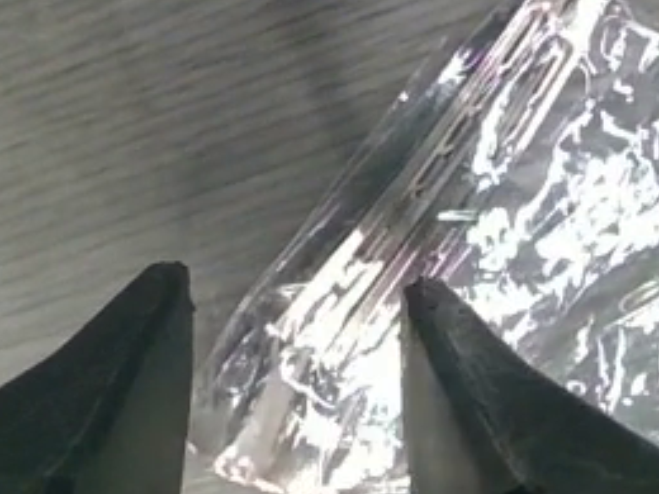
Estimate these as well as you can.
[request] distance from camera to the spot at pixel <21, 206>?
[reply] 0.151 meters
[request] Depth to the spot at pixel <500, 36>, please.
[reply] 0.138 meters
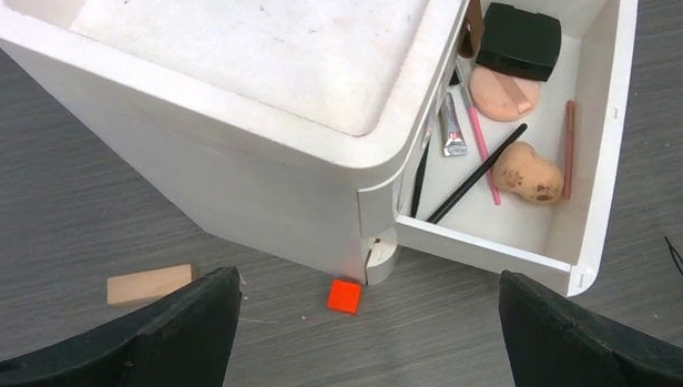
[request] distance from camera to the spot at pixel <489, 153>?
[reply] 0.380 meters
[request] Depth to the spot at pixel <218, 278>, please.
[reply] 0.134 meters
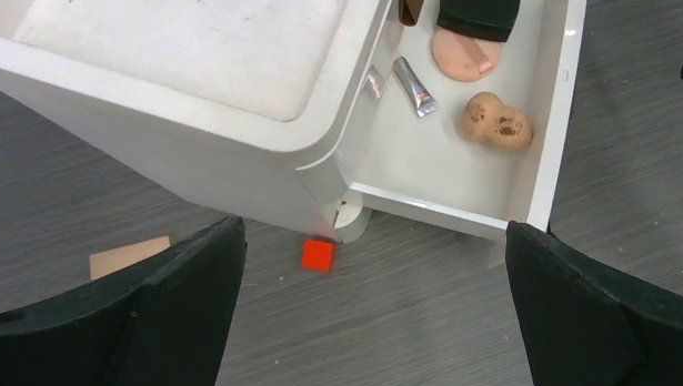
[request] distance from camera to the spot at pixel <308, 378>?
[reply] 0.429 meters
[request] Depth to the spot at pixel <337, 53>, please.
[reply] 0.230 meters
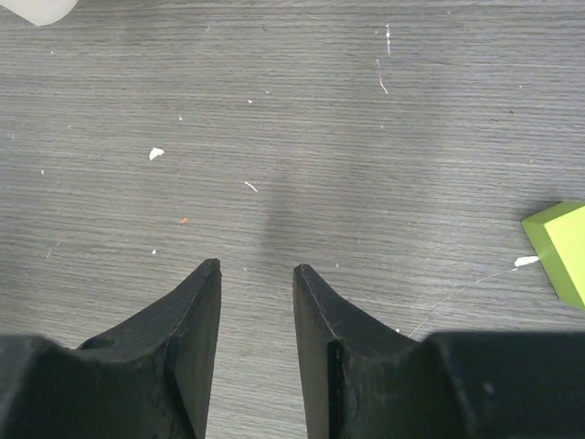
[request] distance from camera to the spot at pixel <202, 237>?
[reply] 0.246 meters
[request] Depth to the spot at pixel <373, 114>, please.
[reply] 0.230 meters
